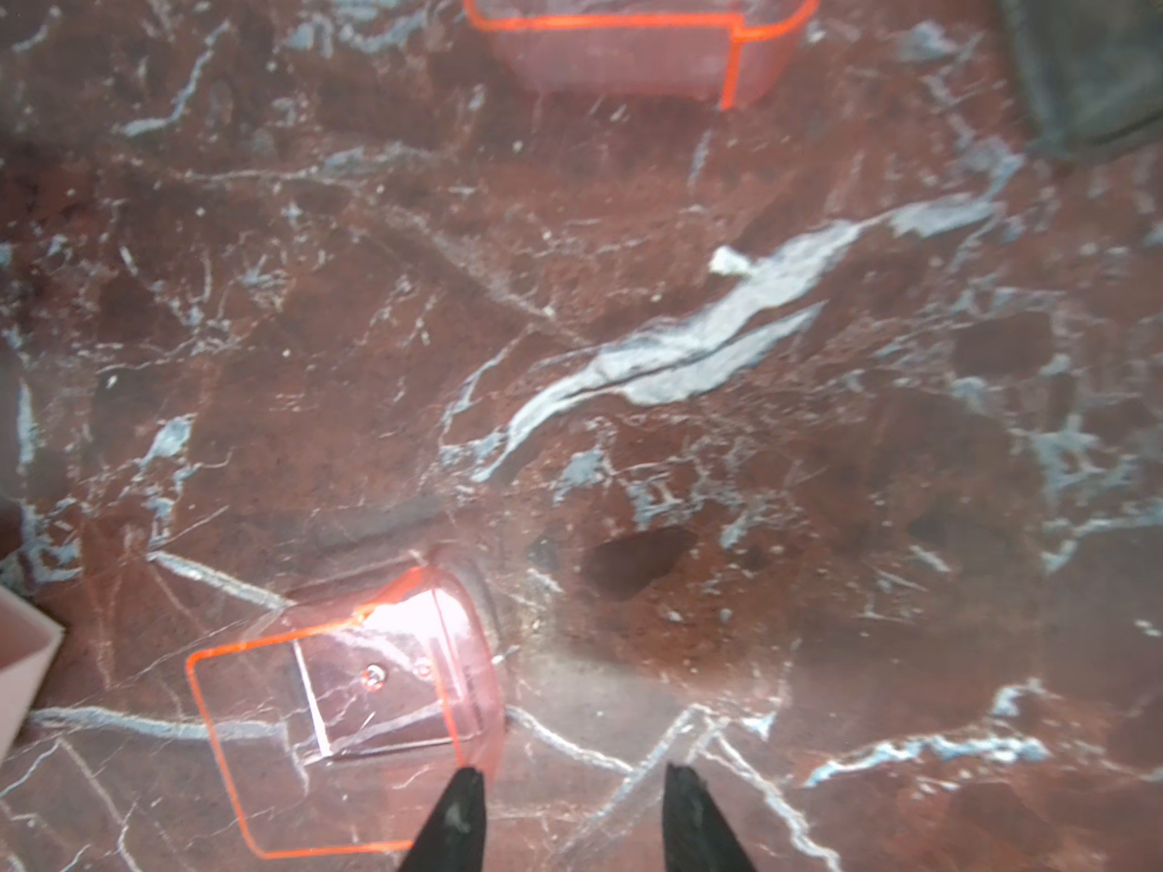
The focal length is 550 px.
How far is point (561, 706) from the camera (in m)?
0.15
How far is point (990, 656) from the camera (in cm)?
13.3
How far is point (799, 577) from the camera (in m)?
0.14
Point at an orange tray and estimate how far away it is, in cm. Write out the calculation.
Position in the image: (624, 49)
Opposite edges: (497, 54), (792, 54)
Size in pixels = 792 - 497 = 295 px
Actual size ≈ 6.5 cm
Depth = focal length × actual size / size in pixels = 550 × 6.5 / 295 = 12.1 cm
